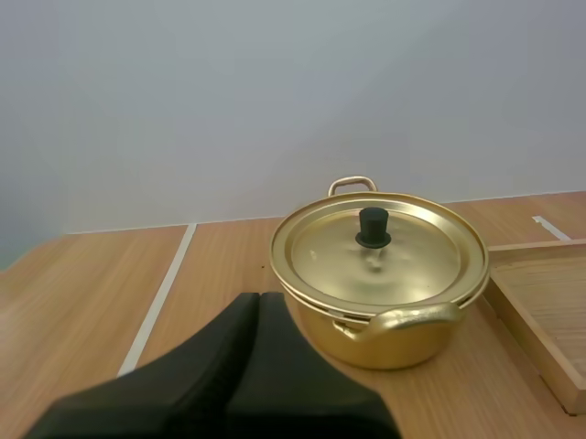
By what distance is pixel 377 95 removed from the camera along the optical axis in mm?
426

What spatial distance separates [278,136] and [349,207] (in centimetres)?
15.5

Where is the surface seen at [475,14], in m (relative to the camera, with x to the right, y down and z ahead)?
(0.193, -0.224, 0.386)

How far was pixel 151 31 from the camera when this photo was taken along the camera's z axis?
382 millimetres

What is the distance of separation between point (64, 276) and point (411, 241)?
1.270 feet

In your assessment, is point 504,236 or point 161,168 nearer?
point 504,236

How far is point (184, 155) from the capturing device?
17.90 inches

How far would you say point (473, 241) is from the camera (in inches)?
11.04

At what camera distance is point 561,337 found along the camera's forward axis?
0.27m

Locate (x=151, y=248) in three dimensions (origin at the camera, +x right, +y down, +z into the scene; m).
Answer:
(-0.189, 0.038, 0.453)

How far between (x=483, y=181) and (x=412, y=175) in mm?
101

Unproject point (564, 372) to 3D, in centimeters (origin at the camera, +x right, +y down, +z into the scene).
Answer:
(17.2, 10.0, 22.9)

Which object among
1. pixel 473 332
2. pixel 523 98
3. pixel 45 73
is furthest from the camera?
pixel 523 98

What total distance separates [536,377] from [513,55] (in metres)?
0.35

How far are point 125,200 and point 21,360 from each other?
23.3cm

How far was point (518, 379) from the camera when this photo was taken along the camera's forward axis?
0.25 m

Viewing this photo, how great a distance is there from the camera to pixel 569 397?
0.23 metres

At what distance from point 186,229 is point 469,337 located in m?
0.37

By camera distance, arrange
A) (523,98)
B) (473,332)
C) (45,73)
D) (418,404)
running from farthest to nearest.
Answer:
(523,98) > (45,73) > (473,332) > (418,404)

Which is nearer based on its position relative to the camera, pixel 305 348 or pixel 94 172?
pixel 305 348

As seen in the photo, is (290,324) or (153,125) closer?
(290,324)

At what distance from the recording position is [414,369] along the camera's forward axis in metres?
0.27

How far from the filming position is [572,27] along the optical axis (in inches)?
15.58
